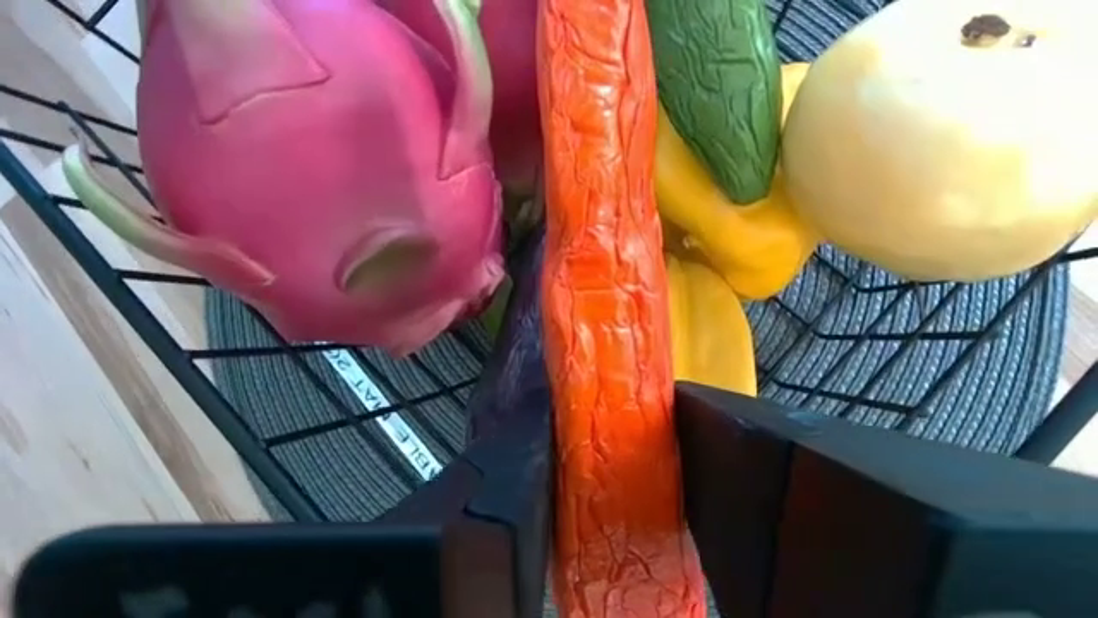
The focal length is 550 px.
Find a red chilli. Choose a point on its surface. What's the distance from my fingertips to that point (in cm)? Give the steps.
Where the fingertips would meet: pixel (613, 406), depth ≈ 10.9 cm
Red chilli: pixel (591, 258), depth ≈ 9.2 cm
Ahead = object depth - fingertip depth = 9.2 - 10.9 = -1.7 cm
Right of the fingertips ≈ -0.5 cm
Down from the fingertips ≈ -2.7 cm
Straight-line distance = √(ahead² + right² + down²) = √((-1.7)² + (-0.5)² + (-2.7)²) = 3.2 cm
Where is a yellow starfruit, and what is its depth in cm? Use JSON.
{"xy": [712, 232], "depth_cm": 17.5}
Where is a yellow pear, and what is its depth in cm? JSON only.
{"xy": [944, 139], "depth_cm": 11.3}
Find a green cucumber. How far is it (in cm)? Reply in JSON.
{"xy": [721, 86], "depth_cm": 14.6}
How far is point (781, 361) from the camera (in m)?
0.229
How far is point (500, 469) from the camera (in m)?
0.067
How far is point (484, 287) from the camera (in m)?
0.161
